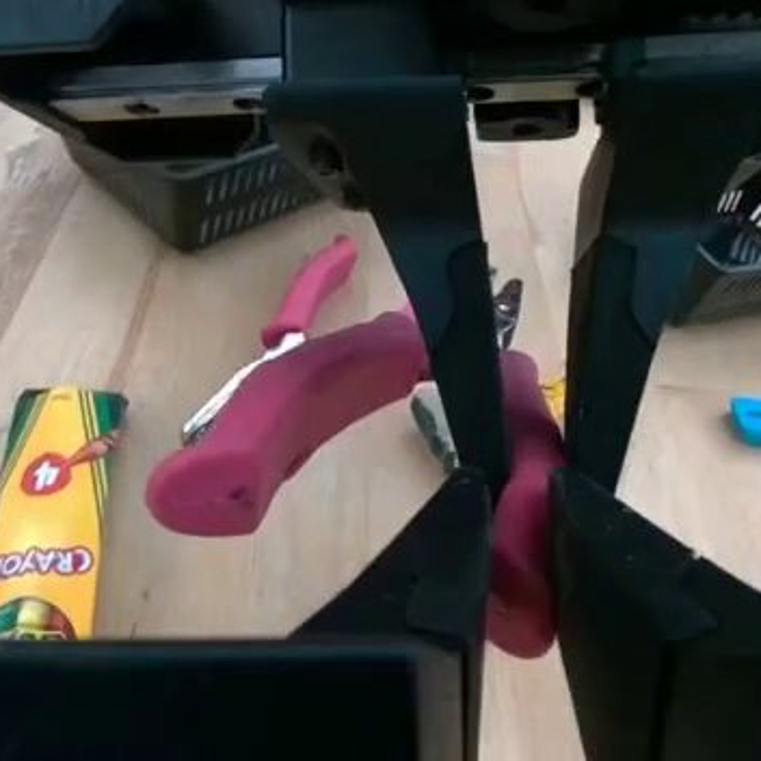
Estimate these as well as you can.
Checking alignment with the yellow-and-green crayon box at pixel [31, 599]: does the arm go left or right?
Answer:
left
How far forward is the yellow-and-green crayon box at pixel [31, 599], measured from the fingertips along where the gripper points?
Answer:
about 2.3 in
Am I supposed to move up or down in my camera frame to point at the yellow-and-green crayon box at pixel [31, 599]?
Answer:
down
